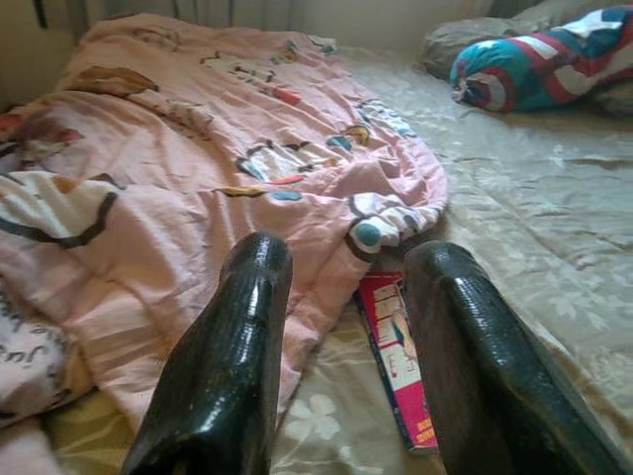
- I want to know how far the surface at (247, 94) is from the camera.
- 85.0 centimetres
- Of the surface at (387, 156) and the surface at (509, 40), which lies nearer to the camera?
- the surface at (387, 156)
- The surface at (591, 365) and the surface at (559, 42): which one is nearer to the camera?
- the surface at (591, 365)
